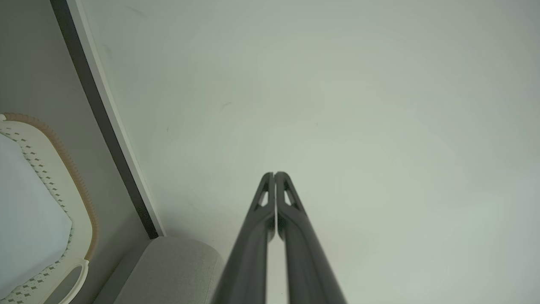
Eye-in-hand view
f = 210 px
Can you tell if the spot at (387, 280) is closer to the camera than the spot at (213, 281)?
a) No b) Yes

a)

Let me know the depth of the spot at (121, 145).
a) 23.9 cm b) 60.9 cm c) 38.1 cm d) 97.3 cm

b)

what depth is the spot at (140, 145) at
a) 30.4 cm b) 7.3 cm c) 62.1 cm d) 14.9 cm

c)

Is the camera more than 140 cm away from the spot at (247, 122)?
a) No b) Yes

a)

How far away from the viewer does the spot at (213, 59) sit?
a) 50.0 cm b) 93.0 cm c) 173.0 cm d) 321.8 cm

a)

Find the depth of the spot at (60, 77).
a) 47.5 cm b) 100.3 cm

a)

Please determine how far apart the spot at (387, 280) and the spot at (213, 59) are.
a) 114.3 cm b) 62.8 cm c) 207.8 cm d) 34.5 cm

a)

